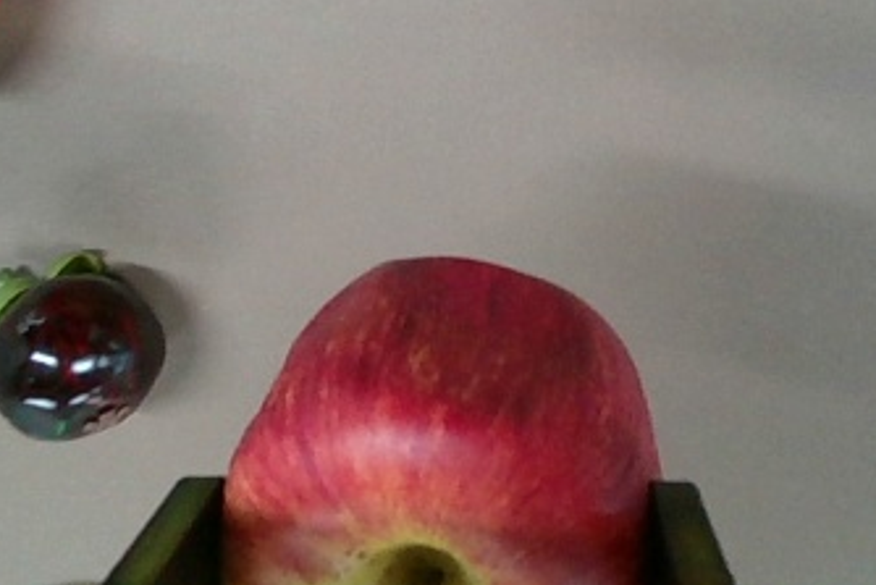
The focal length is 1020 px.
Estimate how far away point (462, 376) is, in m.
0.14
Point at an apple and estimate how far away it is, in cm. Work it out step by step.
Pixel: (447, 463)
Endpoints: (225, 491), (643, 526)
Span in the image = √((643 - 225)² + (526 - 491)²) = 419 px
Real span ≈ 5.8 cm
Depth = focal length × real span / span in the image = 1020 × 5.8 / 419 = 14.1 cm
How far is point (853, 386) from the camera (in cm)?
38.0
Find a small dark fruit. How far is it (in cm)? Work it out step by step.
Pixel: (66, 360)
Endpoints: (52, 269), (87, 433)
Span in the image = √((87 - 52)² + (433 - 269)²) = 168 px
Real span ≈ 5.9 cm
Depth = focal length × real span / span in the image = 1020 × 5.9 / 168 = 35.8 cm
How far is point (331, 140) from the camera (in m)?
0.37
